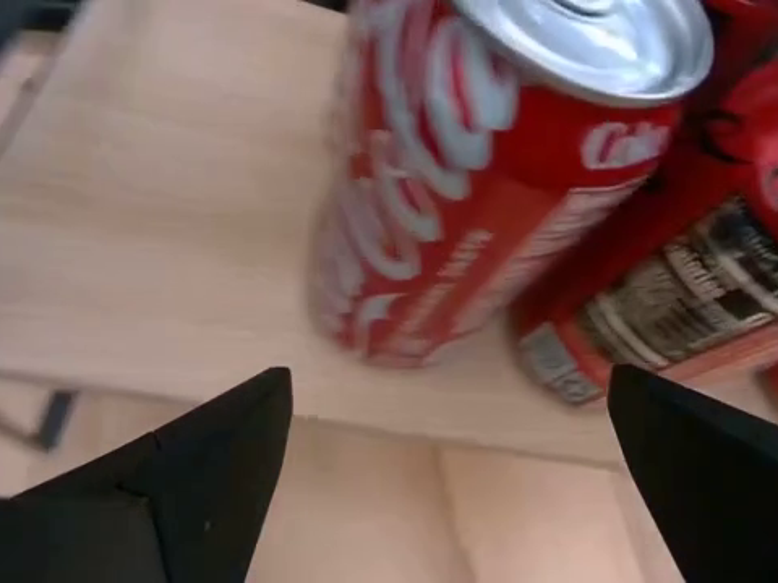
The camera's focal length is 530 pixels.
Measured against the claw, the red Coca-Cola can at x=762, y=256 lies right.
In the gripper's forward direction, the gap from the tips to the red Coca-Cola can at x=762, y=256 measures 1.2 cm.
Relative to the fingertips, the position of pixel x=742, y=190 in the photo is higher.
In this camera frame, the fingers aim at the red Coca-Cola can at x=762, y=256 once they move up.
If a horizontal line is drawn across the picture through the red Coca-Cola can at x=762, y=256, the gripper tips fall below it.
